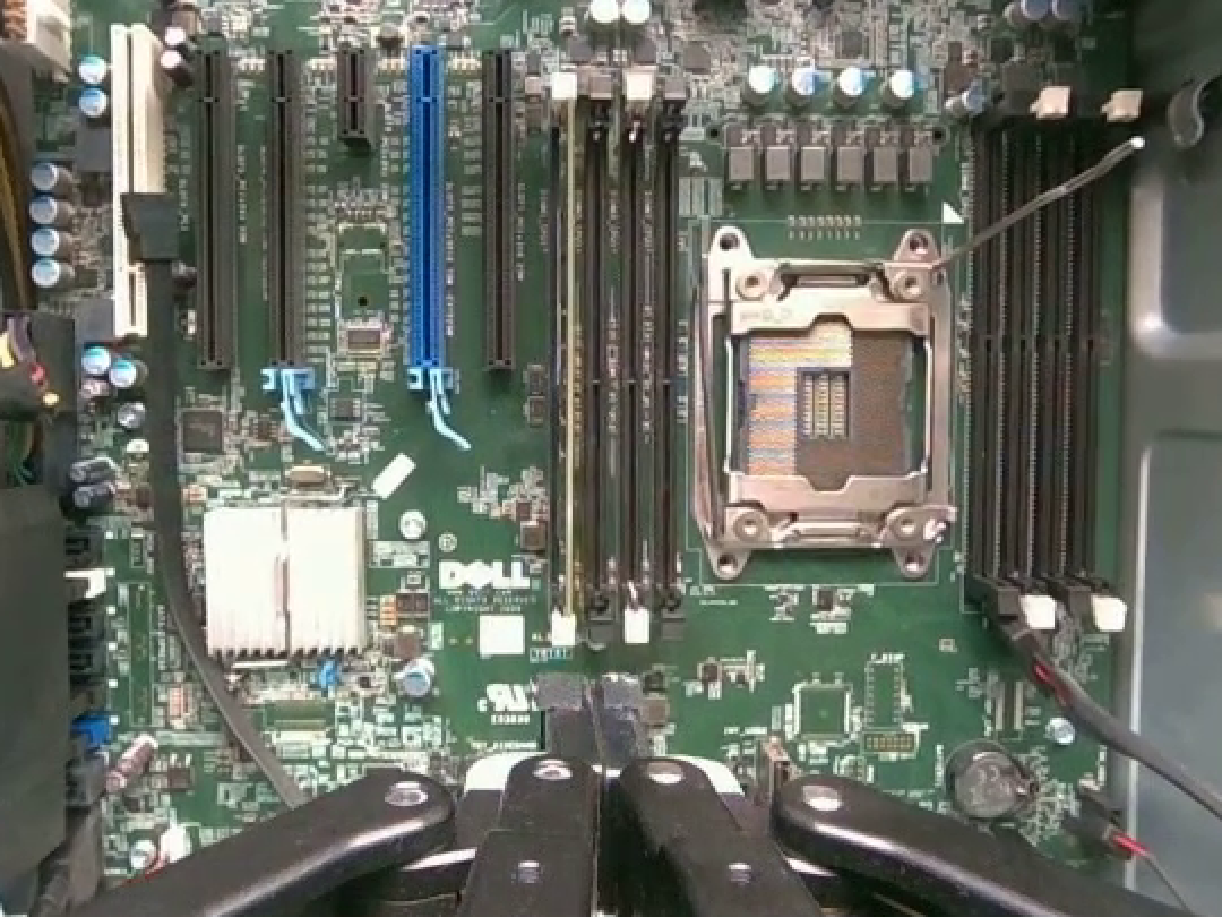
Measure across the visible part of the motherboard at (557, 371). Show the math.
Real span ≈ 31.0 cm
Edges: (84, 381), (1118, 361)
Span in the image = √((1118 - 84)² + (381 - 361)²) = 1034 px
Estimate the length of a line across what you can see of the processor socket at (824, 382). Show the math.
Real span ≈ 8.5 cm
Edges: (824, 261), (824, 549)
Span in the image = 549 - 261 = 288 px
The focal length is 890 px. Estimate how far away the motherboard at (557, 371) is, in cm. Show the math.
Depth = focal length × real span / span in the image = 890 × 31.0 / 1034 = 26.7 cm
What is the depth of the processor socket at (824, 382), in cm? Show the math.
Depth = focal length × real span / span in the image = 890 × 8.5 / 288 = 26.3 cm
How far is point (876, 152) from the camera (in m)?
0.261
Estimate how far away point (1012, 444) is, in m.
0.265
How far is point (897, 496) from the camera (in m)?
0.266
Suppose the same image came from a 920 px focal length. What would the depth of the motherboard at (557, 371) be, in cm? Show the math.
Depth = focal length × real span / span in the image = 920 × 31.0 / 1034 = 27.6 cm
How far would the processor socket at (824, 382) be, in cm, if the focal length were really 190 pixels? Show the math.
Depth = focal length × real span / span in the image = 190 × 8.5 / 288 = 5.6 cm
